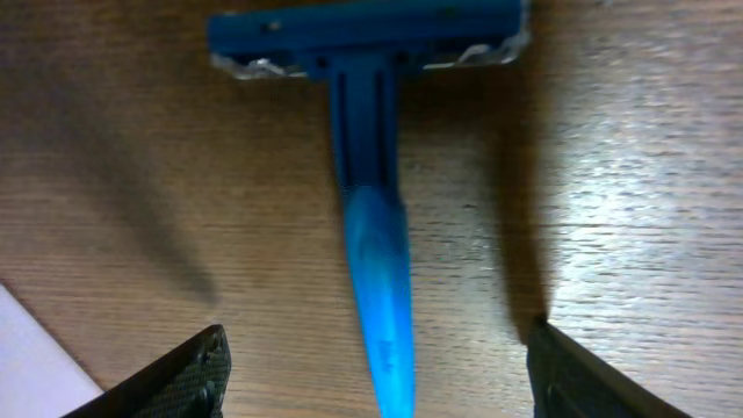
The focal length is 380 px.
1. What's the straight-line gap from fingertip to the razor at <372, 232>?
49 millimeters.
